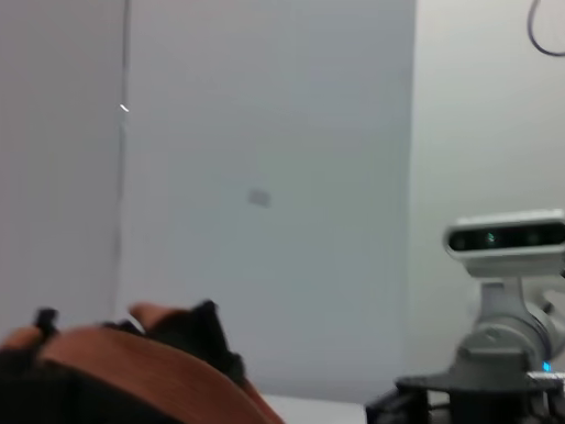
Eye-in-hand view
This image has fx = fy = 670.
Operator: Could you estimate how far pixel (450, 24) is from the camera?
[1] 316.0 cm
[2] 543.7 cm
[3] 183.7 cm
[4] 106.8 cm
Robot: 3
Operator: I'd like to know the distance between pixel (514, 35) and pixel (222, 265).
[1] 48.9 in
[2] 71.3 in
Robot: 1
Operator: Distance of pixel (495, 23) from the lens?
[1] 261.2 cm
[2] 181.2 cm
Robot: 2
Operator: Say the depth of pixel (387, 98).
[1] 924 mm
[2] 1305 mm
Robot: 1
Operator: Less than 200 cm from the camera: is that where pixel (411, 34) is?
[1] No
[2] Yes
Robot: 2
